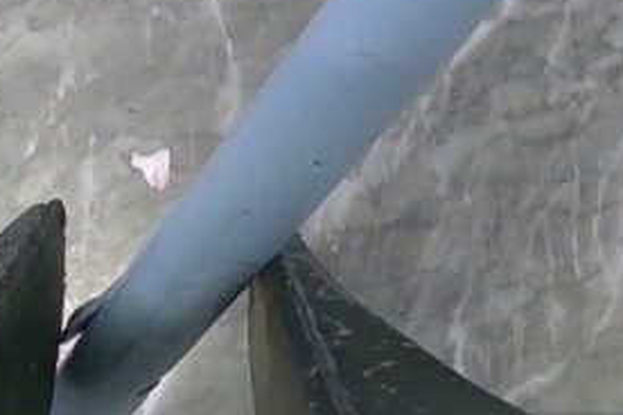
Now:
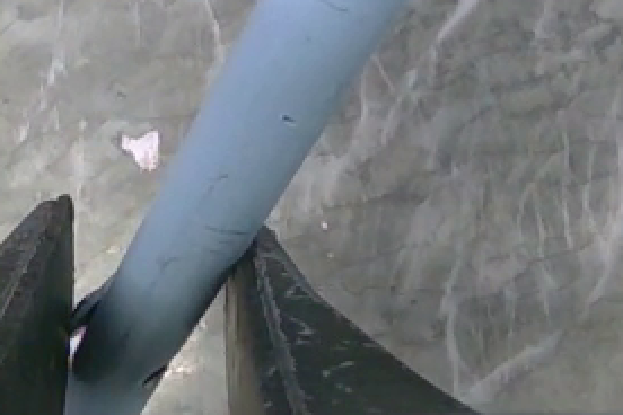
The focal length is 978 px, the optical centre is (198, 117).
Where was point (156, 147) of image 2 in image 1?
[167, 166]
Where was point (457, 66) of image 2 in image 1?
[470, 92]
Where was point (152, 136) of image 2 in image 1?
[163, 154]
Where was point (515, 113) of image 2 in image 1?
[527, 141]
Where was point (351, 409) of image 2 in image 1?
on the gripper
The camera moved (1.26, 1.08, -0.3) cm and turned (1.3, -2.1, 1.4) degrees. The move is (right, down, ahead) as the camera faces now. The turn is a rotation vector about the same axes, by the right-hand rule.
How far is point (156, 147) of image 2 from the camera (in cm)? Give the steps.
Same point in image 1: (167, 166)
Lens distortion: small
Without the rotation = (167, 166) rotated by (-1.3, 2.1, -1.4) degrees = (204, 189)
Shift in x = 204 - 156 = 48 px
Pixels from centre = 204 - 198 = 6 px
Depth = (focal length * move right - pixels from centre * move ahead) / shift = (978 * 1.26 - 6 * (-0.3)) / 48 = (1232.28 - (-1.8)) / 48 = 1234.08 / 48 = 25.7 cm
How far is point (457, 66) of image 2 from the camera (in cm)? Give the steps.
Same point in image 1: (470, 92)
Lens distortion: small
Without the rotation = (470, 92) rotated by (-1.3, 2.1, -1.4) degrees = (508, 107)
Shift in x = 508 - 457 = 51 px
Pixels from centre = 508 - 198 = 310 px
Depth = (focal length * move right - pixels from centre * move ahead) / shift = (978 * 1.26 - 310 * (-0.3)) / 51 = (1232.28 - (-93)) / 51 = 1325.28 / 51 = 26.0 cm
